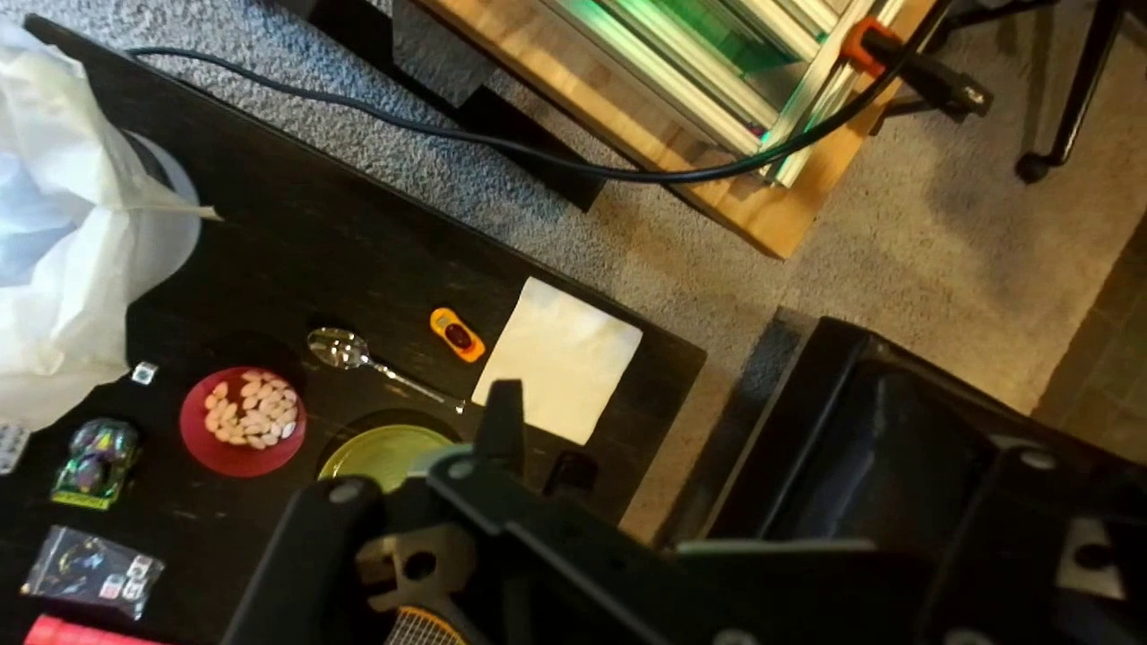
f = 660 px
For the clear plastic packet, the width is 8.0 cm.
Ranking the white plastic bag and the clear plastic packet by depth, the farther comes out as the clear plastic packet.
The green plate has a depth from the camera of 77.8 cm.
